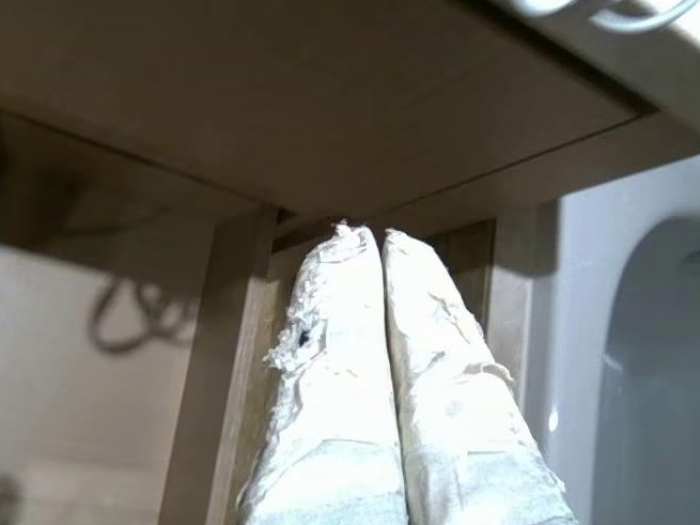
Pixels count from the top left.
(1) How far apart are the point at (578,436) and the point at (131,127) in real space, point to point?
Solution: Around 42.1 cm.
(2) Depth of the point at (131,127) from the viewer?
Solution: Around 50.2 cm.
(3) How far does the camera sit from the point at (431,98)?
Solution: Around 40.2 cm.
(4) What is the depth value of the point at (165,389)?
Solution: Around 72.5 cm.
